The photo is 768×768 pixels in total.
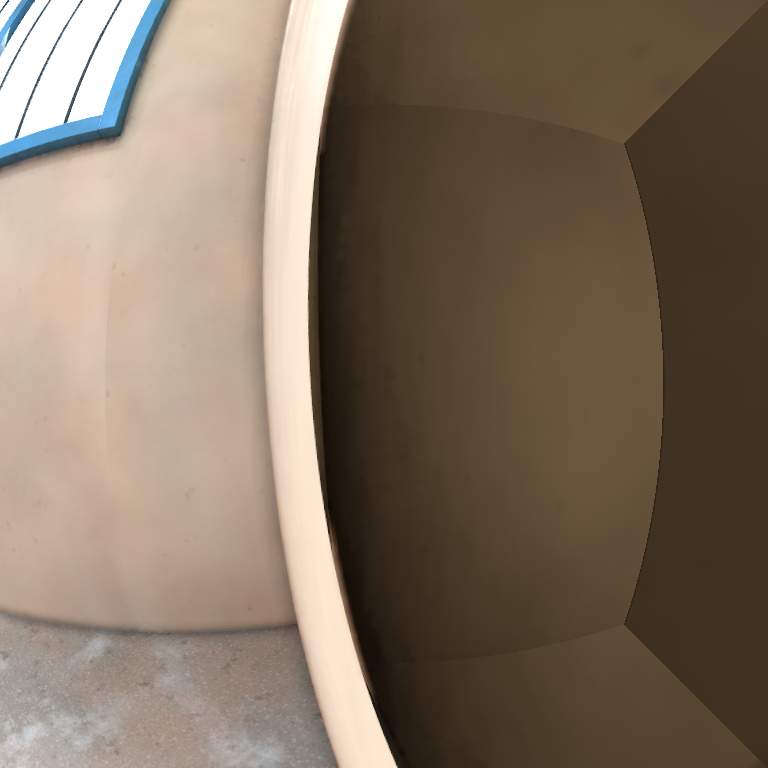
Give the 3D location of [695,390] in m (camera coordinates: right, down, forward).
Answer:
(0.084, 0.002, 0.070)

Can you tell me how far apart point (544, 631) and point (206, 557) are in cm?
67.6

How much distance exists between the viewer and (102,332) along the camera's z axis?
0.49 meters

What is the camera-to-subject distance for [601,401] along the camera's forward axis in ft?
0.34

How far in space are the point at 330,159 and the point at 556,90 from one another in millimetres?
485

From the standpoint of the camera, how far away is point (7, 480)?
419 mm

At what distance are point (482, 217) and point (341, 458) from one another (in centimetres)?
40.9

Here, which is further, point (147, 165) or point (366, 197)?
point (147, 165)

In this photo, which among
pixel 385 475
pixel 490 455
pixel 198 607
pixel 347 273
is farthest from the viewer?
pixel 198 607

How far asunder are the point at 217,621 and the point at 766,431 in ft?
2.92

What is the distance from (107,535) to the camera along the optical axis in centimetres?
51.4

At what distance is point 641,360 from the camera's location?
0.09 meters

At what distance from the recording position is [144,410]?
20.86 inches

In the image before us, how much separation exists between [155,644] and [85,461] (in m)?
0.43

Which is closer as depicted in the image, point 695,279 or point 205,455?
point 695,279

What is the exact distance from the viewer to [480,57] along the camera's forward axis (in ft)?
0.42

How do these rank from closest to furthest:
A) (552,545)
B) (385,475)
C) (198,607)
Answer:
(552,545) → (385,475) → (198,607)

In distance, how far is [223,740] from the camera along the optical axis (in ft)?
1.09

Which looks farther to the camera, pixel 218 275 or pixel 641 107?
pixel 218 275

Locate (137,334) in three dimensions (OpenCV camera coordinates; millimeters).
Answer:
(-429, -86, 512)

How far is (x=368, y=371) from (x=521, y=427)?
0.725ft

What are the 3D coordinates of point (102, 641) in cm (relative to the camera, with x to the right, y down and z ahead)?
(-64.0, 58.5, 47.1)

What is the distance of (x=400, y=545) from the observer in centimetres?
29.4
